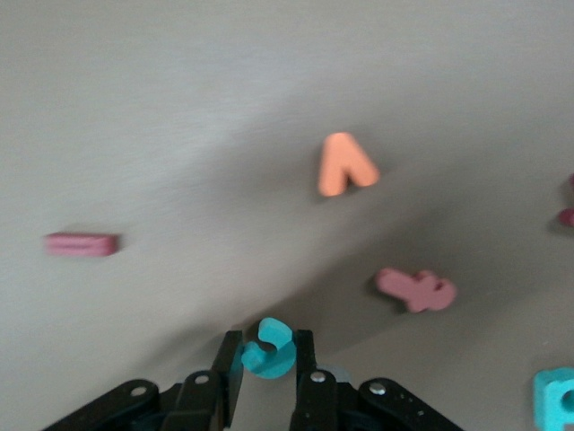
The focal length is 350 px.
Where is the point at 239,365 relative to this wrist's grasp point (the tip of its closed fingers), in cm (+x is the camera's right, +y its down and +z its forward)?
(-1.2, 0.1, -1.4)

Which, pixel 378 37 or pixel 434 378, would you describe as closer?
pixel 378 37

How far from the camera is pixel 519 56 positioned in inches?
5.56

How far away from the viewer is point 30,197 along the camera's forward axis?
0.15m

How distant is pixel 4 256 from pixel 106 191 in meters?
0.06

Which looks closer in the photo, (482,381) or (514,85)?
(514,85)

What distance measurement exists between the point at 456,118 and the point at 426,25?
0.04m

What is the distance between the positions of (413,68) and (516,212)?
7.7cm

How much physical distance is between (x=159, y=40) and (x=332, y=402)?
147 mm

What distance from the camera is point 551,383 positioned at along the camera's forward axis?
16.0 centimetres

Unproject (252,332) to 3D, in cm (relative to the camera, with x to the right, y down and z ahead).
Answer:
(-1.7, 5.2, 16.1)

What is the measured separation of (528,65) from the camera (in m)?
0.14

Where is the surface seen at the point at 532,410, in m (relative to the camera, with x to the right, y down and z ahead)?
(0.118, 0.093, 0.169)

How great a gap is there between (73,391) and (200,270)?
0.09 metres

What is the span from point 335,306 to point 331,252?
0.03m

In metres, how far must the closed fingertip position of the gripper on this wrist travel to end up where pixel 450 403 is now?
0.09

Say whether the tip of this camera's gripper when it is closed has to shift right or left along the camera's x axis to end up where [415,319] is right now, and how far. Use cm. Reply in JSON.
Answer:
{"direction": "right", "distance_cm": 6.9}

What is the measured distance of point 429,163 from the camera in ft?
0.49

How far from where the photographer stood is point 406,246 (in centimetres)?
15.4

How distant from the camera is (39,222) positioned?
5.95 inches

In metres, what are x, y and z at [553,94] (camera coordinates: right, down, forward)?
(0.110, -0.052, 0.144)

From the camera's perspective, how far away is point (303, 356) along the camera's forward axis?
0.14 m

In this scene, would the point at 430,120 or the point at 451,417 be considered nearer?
the point at 430,120

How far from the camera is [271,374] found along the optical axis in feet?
0.49

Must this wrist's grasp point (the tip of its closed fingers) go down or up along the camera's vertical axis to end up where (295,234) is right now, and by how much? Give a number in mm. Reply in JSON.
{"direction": "up", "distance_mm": 55}
